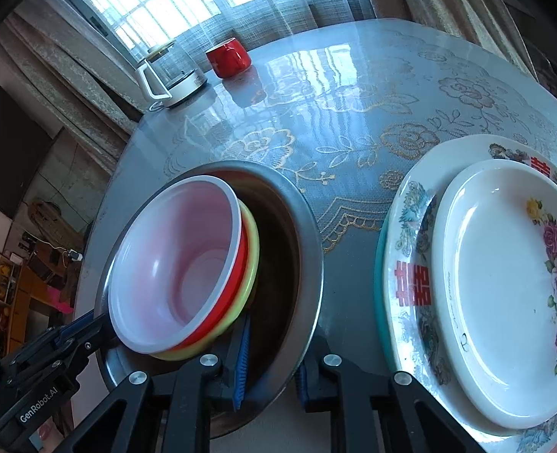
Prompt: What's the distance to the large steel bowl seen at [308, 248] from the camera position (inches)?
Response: 4.0 inches

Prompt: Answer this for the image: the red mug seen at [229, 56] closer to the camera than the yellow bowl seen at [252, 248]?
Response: No

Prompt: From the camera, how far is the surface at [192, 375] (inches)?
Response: 2.5 inches

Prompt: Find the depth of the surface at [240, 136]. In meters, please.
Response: 0.280 meters

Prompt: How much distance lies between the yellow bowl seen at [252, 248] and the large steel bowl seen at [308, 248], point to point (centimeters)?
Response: 2.9 centimeters

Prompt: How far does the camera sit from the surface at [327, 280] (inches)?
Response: 5.7 inches

